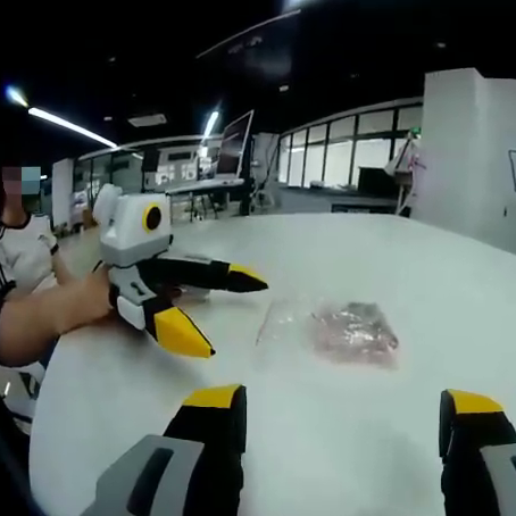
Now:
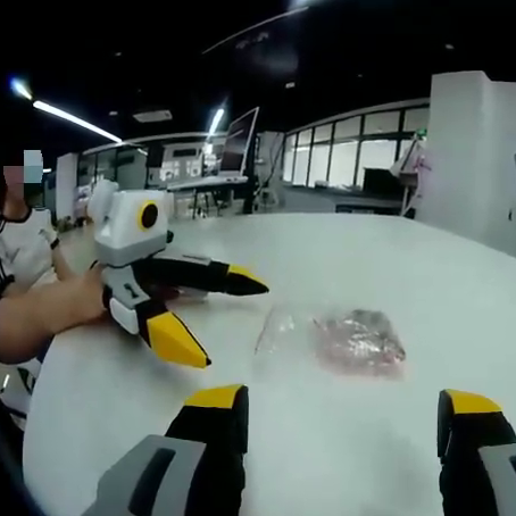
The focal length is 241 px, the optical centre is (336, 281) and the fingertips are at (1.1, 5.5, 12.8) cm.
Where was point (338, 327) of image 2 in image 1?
[334, 319]
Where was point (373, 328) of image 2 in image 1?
[367, 319]
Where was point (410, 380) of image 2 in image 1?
[405, 370]
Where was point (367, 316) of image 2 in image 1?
[362, 308]
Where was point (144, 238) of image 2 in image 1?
[149, 239]
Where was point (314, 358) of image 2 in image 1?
[312, 349]
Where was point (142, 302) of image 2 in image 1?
[149, 299]
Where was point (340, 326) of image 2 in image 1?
[336, 318]
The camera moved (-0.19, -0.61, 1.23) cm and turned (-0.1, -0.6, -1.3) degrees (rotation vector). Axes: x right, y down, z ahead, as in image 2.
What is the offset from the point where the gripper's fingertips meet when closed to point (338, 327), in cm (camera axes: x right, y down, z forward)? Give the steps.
In image 1: (334, 319)
Lens distortion: small
Corrected for the turn = (334, 319) rotated by (0.1, 0.6, 1.3) degrees = (336, 319)
Parallax in y = 319 - 327 = -8 px, too small to triangulate
Depth by eye ~ 22.2 cm
Right of the camera ~ 0.2 cm
Down from the camera ~ 4.4 cm
Offset = (right, down, depth) - fingertips = (0.2, 4.4, 22.2) - (1.1, 5.5, 12.8) = (-0.9, -1.1, 9.4) cm
Would closing now pinch that exact spot? no
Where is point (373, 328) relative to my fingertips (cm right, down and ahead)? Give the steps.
In image 1: (367, 319)
Lens distortion: small
Corrected for the turn = (367, 319) rotated by (0.1, 0.6, 1.3) degrees = (369, 319)
Parallax in y = 319 - 328 = -9 px, too small to triangulate
Depth by eye ~ 21.5 cm
Right of the camera ~ 3.4 cm
Down from the camera ~ 4.4 cm
Offset = (right, down, depth) - fingertips = (3.4, 4.4, 21.5) - (1.1, 5.5, 12.8) = (2.3, -1.1, 8.7) cm
Would closing now pinch that exact spot? no
